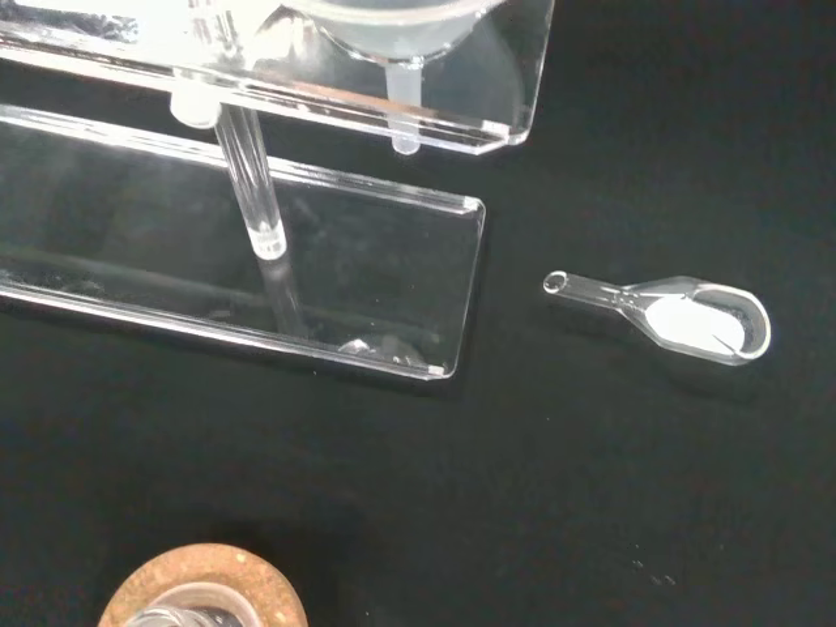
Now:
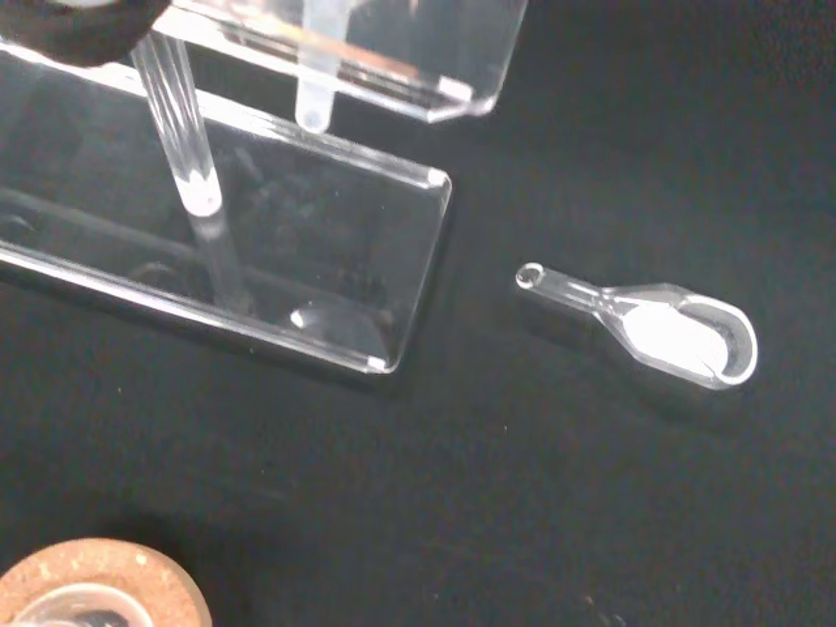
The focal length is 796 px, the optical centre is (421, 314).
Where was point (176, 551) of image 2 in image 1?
[269, 551]
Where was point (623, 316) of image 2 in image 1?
[645, 309]
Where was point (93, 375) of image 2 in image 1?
[183, 404]
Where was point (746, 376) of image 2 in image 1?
[762, 351]
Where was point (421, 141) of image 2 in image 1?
[451, 174]
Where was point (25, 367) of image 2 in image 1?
[124, 403]
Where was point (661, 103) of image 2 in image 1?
[658, 116]
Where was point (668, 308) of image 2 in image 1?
[684, 298]
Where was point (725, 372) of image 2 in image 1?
[743, 350]
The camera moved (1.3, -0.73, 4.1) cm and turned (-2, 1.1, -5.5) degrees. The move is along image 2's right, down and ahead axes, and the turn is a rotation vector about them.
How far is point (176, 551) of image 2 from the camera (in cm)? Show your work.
Match in image 1: (269, 551)
Lens distortion: small
With the camera's turn undone = (269, 551) rotated by (2, -1.1, 5.5) degrees = (234, 506)
Shift in x = 234 − 176 = 58 px
Pixels from centre = 234 − 421 = -187 px
Depth = (focal length × move right − pixels from centre × move ahead) / shift = (796 × 1.3 − (-187) × 4.1) / 58 = (1034.8 − (-766.7)) / 58 = 1801.5 / 58 = 31.1 cm
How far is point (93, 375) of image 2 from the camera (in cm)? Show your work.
Match in image 1: (183, 404)
Lens distortion: small
With the camera's turn undone = (183, 404) rotated by (2, -1.1, 5.5) degrees = (161, 352)
Shift in x = 161 − 93 = 68 px
Pixels from centre = 161 − 421 = -260 px
Depth = (focal length × move right − pixels from centre × move ahead) / shift = (796 × 1.3 − (-260) × 4.1) / 68 = (1034.8 − (-1066)) / 68 = 2100.8 / 68 = 30.9 cm
